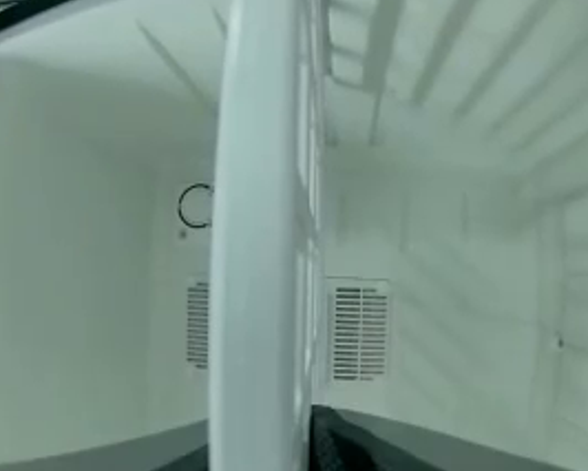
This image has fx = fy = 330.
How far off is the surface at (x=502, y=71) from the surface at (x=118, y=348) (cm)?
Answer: Roughly 36.8 cm.
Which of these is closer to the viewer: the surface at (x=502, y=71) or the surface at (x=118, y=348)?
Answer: The surface at (x=502, y=71).
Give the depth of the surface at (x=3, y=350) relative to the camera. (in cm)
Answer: Roughly 16.2 cm.
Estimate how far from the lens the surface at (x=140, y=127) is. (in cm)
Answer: Roughly 24.5 cm.
